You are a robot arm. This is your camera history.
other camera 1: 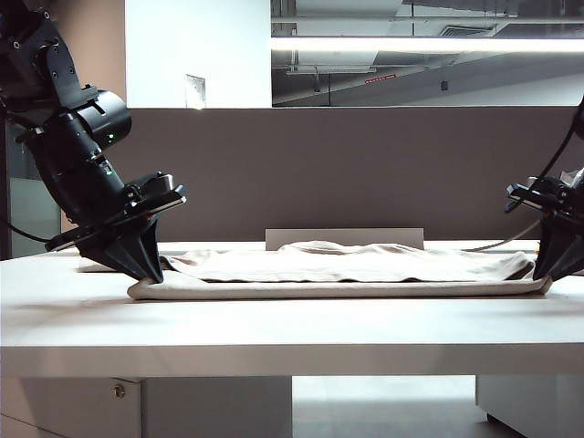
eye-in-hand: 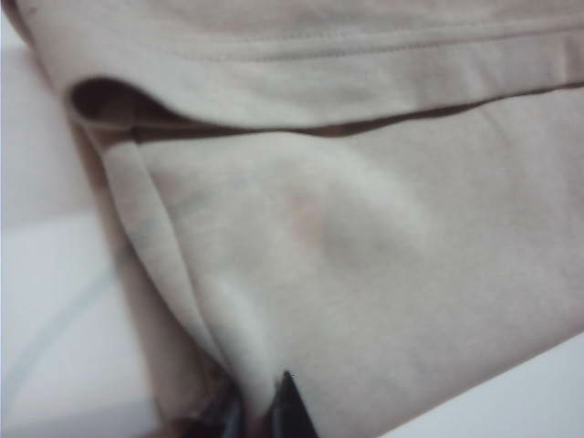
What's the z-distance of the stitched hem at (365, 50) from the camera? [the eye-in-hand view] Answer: About 14.3 cm.
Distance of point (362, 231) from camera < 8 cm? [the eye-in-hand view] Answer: No.
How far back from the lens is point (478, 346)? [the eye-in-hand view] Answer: About 14.4 cm.
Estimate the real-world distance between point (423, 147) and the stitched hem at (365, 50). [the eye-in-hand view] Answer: About 4.0 cm.
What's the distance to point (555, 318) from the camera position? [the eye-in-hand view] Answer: About 15.7 cm.
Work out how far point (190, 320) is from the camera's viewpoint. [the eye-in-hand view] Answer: About 11.2 cm.
